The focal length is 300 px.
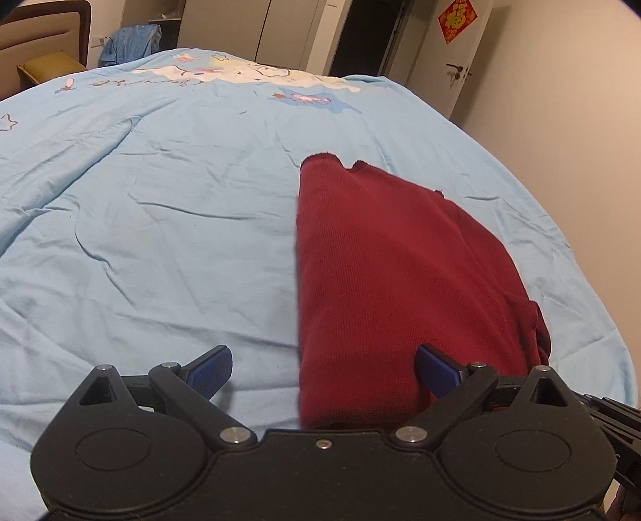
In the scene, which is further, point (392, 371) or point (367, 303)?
point (367, 303)

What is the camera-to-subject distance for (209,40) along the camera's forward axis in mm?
2017

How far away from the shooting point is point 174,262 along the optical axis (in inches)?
8.42

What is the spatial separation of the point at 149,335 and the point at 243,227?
0.137m

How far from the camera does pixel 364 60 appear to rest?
11.359 ft

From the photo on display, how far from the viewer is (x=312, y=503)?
1.61 inches

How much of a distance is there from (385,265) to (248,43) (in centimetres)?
297.1

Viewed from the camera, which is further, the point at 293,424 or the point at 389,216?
the point at 389,216

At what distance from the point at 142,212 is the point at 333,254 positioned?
0.629 feet

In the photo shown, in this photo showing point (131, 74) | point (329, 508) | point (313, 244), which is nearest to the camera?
point (329, 508)

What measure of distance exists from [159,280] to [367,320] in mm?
151

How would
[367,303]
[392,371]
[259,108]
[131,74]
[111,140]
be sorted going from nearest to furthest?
[392,371] < [367,303] < [111,140] < [259,108] < [131,74]

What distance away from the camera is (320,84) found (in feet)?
3.418

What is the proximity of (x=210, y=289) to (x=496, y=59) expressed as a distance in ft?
9.250

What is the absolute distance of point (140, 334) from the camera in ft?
0.538

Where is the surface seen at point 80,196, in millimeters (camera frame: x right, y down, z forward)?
(-264, -86, 233)

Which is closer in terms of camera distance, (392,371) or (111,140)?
(392,371)

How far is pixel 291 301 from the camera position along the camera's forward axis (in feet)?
0.723

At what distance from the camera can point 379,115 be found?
77.0 centimetres

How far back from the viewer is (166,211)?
254mm

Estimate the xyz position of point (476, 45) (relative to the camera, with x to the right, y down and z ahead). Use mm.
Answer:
(1113, -1718, 1523)

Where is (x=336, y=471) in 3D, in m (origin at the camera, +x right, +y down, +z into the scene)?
(0.002, 0.038, 0.049)

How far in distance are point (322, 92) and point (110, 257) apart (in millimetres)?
941
